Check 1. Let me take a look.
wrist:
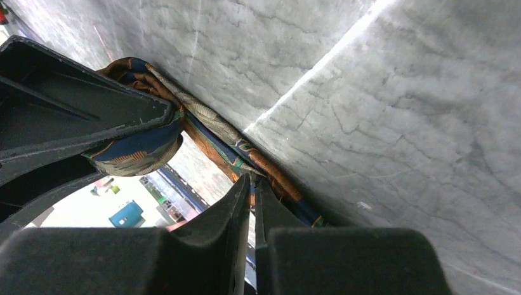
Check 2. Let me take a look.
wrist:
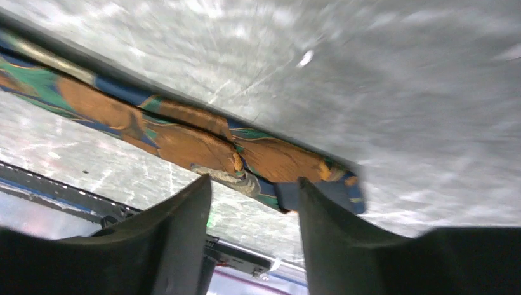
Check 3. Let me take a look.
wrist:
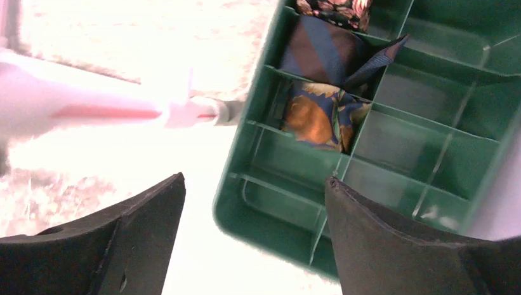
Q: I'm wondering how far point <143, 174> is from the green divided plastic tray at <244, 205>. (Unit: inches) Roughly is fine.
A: 6 in
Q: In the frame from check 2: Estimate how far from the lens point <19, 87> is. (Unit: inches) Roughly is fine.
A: 6 in
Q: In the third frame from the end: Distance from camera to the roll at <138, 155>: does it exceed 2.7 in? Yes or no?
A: yes
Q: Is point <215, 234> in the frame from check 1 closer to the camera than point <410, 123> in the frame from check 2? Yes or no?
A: yes
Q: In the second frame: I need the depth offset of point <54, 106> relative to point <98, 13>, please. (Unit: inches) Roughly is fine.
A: 2 in
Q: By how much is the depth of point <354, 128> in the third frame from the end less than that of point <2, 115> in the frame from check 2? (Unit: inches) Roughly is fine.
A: 6 in
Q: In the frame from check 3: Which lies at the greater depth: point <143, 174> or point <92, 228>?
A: point <143, 174>
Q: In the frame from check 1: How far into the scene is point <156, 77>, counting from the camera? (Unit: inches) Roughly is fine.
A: 6 in
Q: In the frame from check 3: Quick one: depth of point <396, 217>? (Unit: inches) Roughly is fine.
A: 3 in
